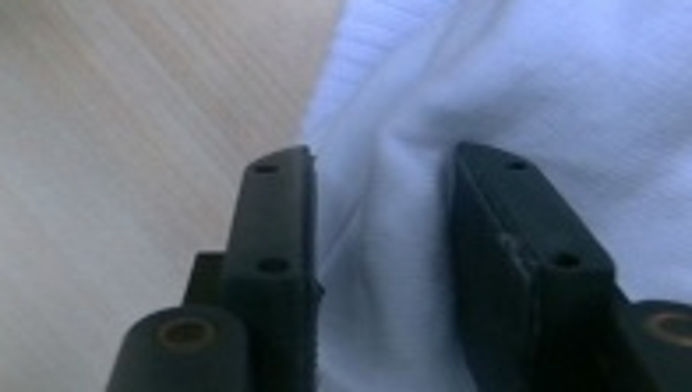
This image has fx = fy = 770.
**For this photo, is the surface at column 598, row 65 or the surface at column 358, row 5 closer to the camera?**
The surface at column 598, row 65

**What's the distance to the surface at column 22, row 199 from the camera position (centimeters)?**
15.3 centimeters

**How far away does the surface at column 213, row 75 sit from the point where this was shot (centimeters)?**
14.6 centimeters

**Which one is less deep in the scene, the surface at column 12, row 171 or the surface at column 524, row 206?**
The surface at column 524, row 206

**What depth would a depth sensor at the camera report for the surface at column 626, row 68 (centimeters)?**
10.4 centimeters

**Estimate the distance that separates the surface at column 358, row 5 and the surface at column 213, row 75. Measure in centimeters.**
3.1 centimeters

